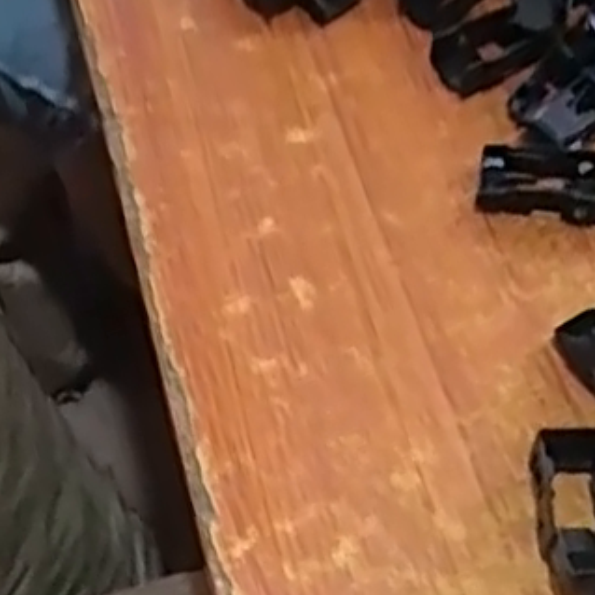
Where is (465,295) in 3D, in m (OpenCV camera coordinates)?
(0.059, 0.000, 0.419)

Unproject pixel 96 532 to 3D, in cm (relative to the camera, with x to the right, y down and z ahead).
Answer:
(-13.7, 16.0, 78.0)

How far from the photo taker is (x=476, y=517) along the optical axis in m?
0.366

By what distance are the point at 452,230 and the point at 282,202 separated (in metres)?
0.064

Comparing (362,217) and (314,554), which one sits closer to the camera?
(314,554)

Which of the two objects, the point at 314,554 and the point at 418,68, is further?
the point at 418,68

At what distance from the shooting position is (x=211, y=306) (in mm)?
415

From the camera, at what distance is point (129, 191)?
17.43 inches

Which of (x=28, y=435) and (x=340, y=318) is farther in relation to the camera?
(x=28, y=435)

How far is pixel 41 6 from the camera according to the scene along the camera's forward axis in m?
0.733

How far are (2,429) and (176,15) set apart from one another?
26.9 centimetres

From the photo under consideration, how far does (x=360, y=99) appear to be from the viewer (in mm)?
476

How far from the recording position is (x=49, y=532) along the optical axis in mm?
709

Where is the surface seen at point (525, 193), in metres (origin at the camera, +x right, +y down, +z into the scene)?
(0.084, -0.038, 0.441)

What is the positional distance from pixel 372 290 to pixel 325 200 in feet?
0.154

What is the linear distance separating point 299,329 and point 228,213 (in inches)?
2.31

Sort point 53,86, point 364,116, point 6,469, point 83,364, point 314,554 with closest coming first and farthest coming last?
1. point 314,554
2. point 364,116
3. point 6,469
4. point 53,86
5. point 83,364

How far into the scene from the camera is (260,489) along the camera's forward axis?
1.212 ft

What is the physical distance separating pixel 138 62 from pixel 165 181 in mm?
64

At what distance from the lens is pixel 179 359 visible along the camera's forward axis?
15.68 inches

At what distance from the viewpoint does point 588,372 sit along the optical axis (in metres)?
0.391

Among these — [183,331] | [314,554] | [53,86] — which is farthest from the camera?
[53,86]

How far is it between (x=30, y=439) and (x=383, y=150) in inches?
12.95
